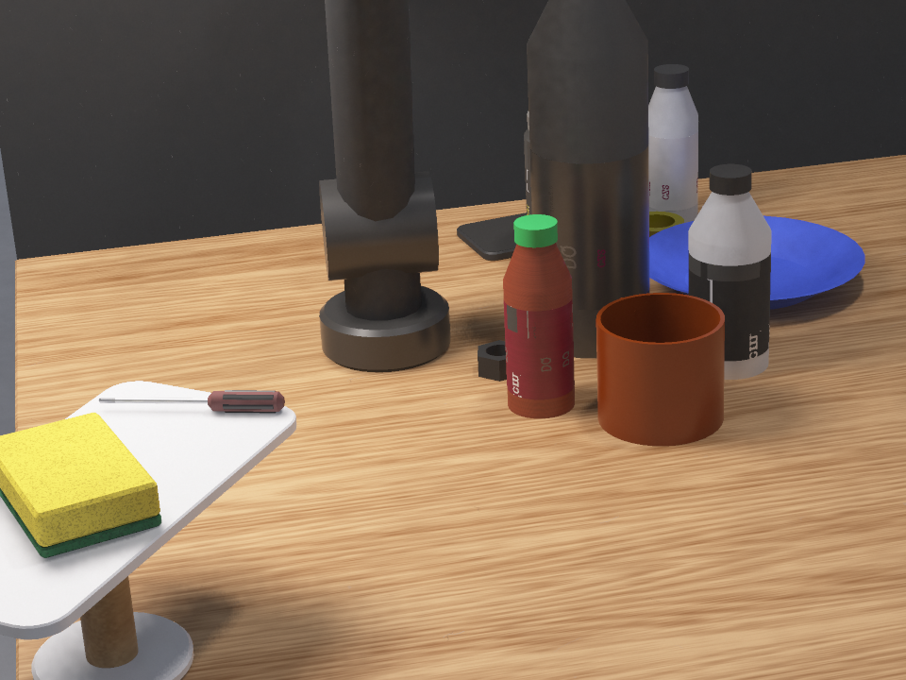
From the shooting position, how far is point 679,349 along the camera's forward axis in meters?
1.29

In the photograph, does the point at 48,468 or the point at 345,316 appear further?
the point at 345,316

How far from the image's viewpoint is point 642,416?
1318 mm

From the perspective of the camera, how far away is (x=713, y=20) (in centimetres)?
200.8

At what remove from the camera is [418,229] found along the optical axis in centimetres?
142.0

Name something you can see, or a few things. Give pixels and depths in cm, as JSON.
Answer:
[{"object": "bottle", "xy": [673, 144], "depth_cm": 166.8}, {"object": "nut", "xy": [492, 361], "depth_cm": 142.6}]

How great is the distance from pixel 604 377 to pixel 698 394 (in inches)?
2.60

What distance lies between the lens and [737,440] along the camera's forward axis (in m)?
1.33

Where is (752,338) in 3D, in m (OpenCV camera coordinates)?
(0.218, -0.001, 1.403)

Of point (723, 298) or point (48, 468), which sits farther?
point (723, 298)

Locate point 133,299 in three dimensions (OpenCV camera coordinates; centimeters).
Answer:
(-26.6, -3.3, 160.6)

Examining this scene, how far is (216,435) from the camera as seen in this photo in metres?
1.11

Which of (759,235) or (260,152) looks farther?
(260,152)

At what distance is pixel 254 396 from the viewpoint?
1133 millimetres

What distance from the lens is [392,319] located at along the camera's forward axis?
145.5 centimetres

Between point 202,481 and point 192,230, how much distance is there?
94.5 cm

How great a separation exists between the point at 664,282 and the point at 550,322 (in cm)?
21.7

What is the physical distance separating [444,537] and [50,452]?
284 millimetres
